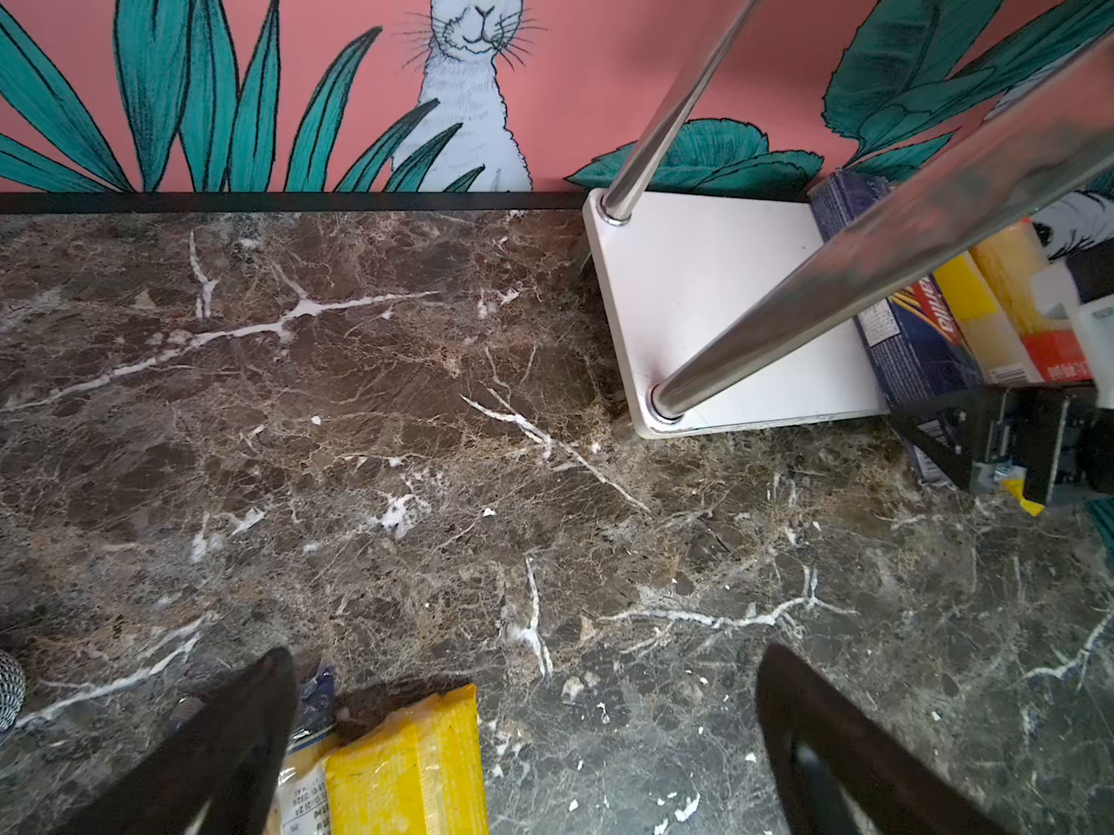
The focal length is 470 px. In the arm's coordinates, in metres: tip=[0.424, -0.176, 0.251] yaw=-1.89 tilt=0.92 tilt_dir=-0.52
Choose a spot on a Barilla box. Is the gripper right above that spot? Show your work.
Barilla box: pixel (924, 363)
Where the gripper would land: (426, 647)
Offset right in the image ≈ 0.362 m
Offset up in the image ≈ 0.184 m
Image right, in the arm's axes = (cos(yaw), sin(yaw)) = (cos(-1.89), sin(-1.89)) = (-0.314, -0.949)
Image up, in the arm's axes = (-sin(yaw), cos(yaw)) = (0.949, -0.314)
Move = offset right × image right + offset up × image up = 0.362 × (-0.314, -0.949) + 0.184 × (0.949, -0.314) = (0.061, -0.401) m
New position = tip + move = (0.424, -0.176) + (0.061, -0.401) = (0.485, -0.577) m
Length of the move = √(0.061² + (-0.401)²) = 0.406 m
Lined up (within 0.02 m)? 0.406 ≥ 0.02, so no
